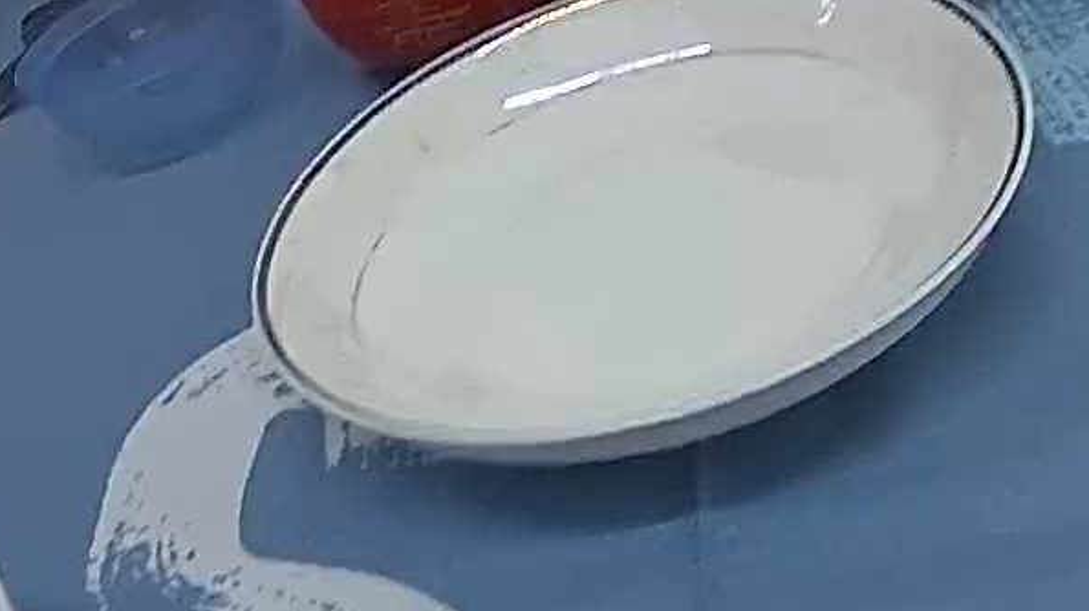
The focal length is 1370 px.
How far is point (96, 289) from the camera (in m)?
0.406
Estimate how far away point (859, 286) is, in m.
0.272
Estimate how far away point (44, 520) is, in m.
0.325
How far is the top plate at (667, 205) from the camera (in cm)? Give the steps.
Real size ~ 17.0 cm
Edges: (274, 349), (1021, 80)
Apparent size = sqrt((1021 - 274)**2 + (349 - 80)**2) = 794 px
Distance = focal length * real size / apparent size = 1370 * 17.0 / 794 = 29.3 cm
